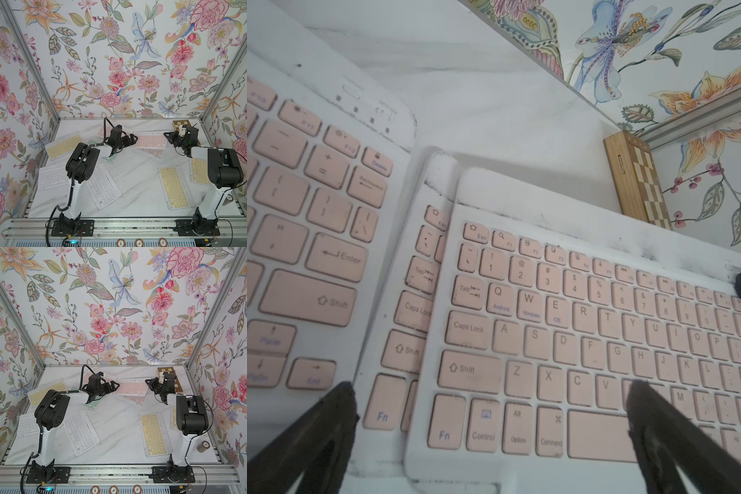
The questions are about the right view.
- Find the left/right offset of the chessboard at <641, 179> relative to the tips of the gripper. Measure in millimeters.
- 203 mm right
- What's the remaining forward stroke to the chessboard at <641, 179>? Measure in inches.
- approximately 12.3 in
